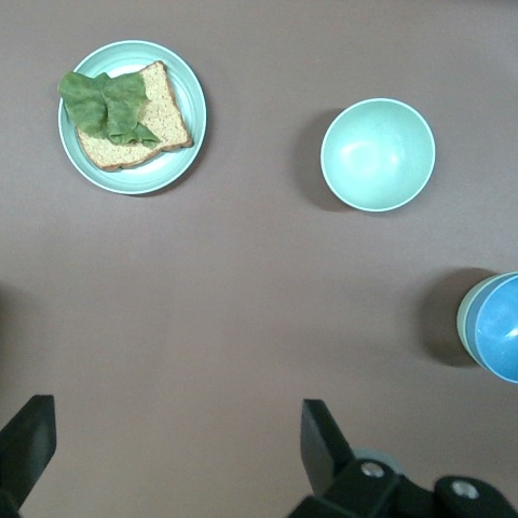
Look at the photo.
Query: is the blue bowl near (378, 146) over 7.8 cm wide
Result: yes
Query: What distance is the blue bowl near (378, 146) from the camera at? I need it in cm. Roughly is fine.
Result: 54 cm
